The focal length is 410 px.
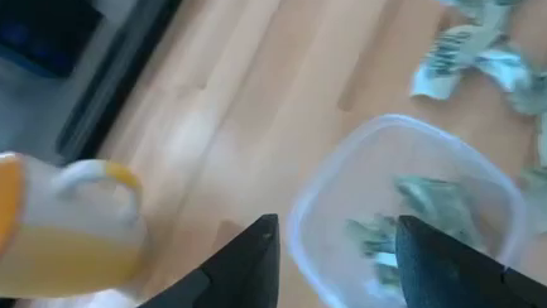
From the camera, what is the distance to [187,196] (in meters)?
0.314

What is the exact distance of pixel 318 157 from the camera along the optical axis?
26.0 centimetres

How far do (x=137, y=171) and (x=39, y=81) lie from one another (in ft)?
8.970

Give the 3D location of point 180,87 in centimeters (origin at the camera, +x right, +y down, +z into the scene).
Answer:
(-8.3, -5.9, 37.2)

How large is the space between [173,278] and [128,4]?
2.464 meters

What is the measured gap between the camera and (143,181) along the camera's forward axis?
0.351m

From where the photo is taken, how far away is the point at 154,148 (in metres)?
0.359

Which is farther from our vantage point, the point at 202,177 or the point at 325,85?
the point at 202,177

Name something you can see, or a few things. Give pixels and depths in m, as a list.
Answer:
- orange cup (33,227): 0.234 m

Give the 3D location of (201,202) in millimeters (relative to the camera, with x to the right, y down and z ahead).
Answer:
(-52, 36, 303)

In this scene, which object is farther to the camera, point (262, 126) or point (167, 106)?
point (167, 106)

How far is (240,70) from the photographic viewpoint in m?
0.335

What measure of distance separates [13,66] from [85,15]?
0.831m

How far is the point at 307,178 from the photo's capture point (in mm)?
260

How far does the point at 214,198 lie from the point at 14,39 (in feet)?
7.957

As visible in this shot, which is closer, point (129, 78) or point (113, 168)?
point (113, 168)

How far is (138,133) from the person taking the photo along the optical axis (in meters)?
0.381

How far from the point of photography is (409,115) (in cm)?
23.5
